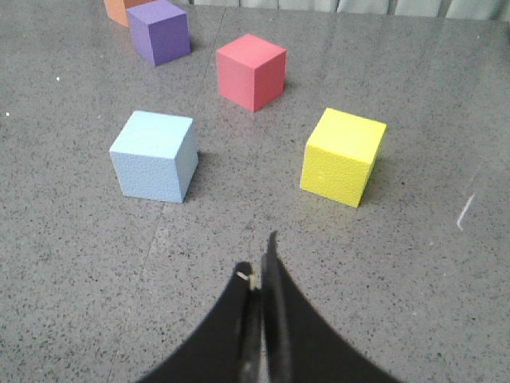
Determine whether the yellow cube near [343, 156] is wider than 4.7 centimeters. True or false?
true
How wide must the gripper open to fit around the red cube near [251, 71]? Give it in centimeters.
8.5 centimeters
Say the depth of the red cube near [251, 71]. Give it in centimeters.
44.8 centimeters
